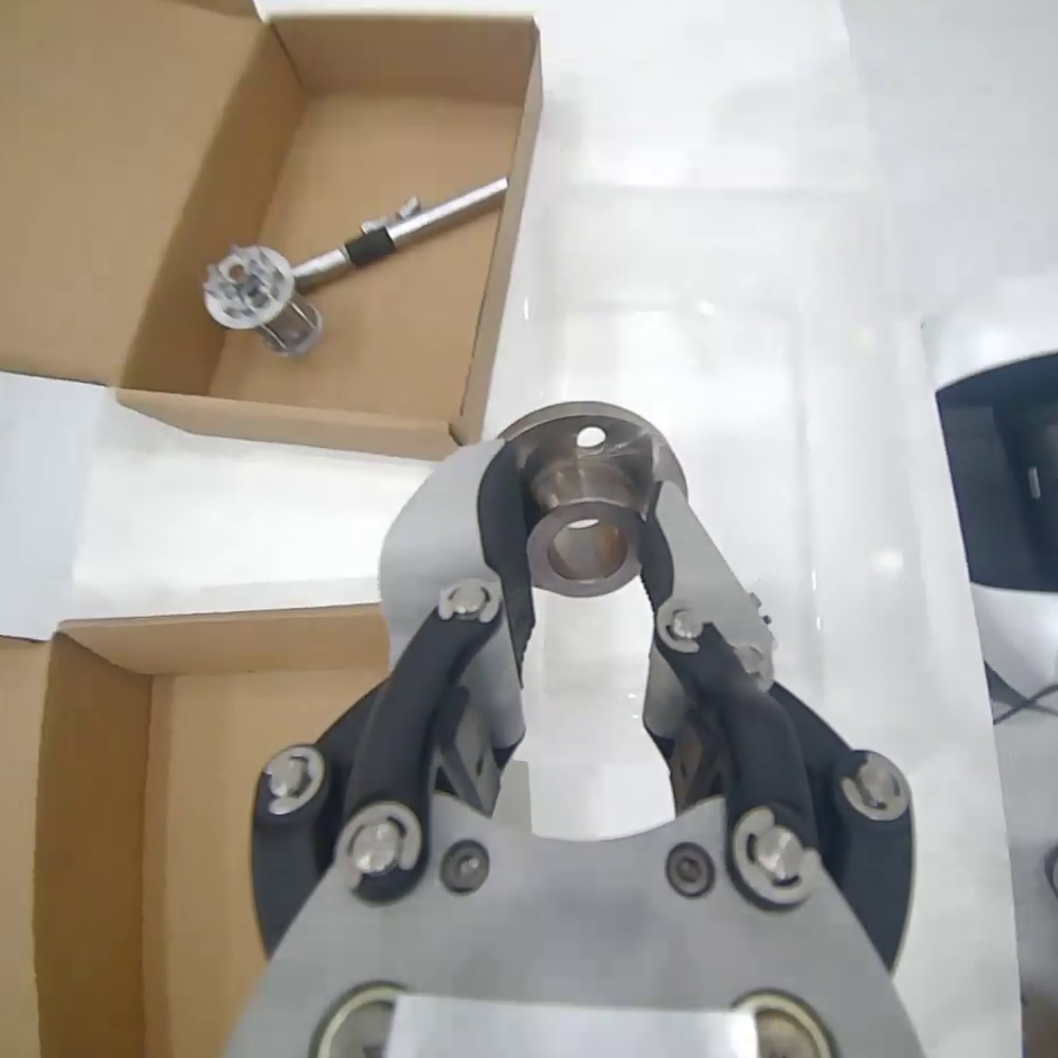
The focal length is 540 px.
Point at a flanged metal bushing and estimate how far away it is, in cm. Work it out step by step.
Pixel: (592, 464)
Edge pixels: (582, 401), (620, 587)
Size in pixels = √((620 - 582)² + (587 - 401)²) = 190 px
Physical size ≈ 4.8 cm
Distance = focal length · physical size / size in pixels = 540 · 4.8 / 190 = 13.6 cm
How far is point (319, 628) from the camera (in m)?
0.274
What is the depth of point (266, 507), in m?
0.358
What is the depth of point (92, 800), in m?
0.287
